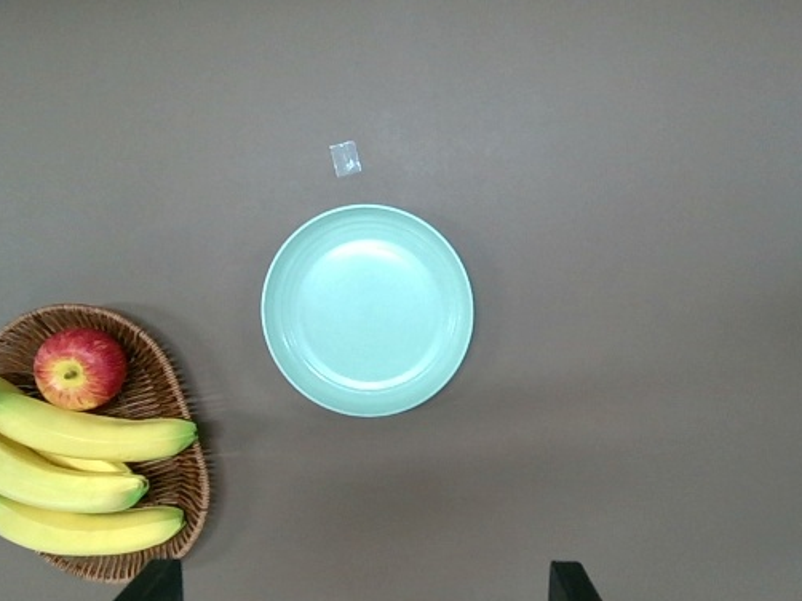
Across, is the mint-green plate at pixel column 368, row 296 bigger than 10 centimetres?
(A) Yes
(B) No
A
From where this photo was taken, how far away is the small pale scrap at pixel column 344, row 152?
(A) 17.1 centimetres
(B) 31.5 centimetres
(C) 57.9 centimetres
C
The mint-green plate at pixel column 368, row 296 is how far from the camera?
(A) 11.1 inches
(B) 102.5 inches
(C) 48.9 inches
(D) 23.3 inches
D
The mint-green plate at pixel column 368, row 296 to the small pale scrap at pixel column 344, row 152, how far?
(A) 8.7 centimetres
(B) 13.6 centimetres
B
